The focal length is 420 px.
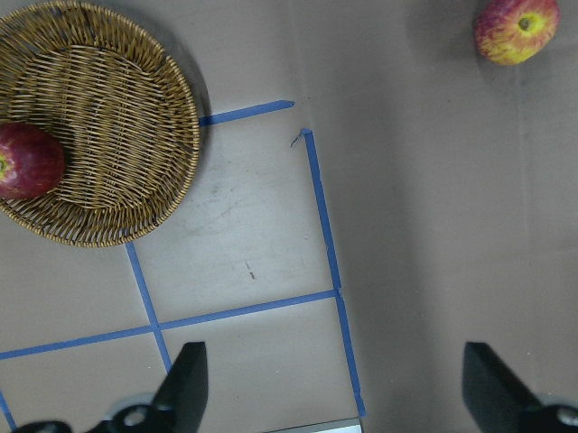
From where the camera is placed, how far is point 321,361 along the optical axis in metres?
0.541

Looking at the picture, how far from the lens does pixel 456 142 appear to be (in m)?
0.475

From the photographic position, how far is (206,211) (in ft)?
1.608

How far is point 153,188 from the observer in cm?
47.3

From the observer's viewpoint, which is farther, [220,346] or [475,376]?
[220,346]

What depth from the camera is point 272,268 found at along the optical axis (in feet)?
1.670

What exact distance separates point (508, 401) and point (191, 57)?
43.4 centimetres

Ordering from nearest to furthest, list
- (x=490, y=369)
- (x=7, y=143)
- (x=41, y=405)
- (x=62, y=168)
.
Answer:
1. (x=490, y=369)
2. (x=7, y=143)
3. (x=62, y=168)
4. (x=41, y=405)

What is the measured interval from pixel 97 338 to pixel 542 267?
22.05 inches

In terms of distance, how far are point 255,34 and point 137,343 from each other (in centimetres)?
39.7

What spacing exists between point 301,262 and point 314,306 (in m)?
0.061

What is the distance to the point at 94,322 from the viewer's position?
20.62 inches

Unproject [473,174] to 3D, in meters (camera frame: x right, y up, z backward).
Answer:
(0.210, 0.050, -0.484)

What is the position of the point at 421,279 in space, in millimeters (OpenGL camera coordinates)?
(159, -75, -515)

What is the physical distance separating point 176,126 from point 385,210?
0.254 m

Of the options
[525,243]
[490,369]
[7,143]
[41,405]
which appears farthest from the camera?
[41,405]

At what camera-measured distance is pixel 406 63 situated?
45.3 cm

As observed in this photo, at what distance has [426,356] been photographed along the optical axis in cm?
54.2

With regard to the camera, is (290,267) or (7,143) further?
(290,267)

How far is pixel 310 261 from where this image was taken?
1.664 ft

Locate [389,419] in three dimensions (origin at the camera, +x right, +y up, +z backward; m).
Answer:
(0.132, -0.273, -0.565)

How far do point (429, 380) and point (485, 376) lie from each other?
18.50 inches

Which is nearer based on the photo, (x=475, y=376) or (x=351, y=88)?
(x=475, y=376)
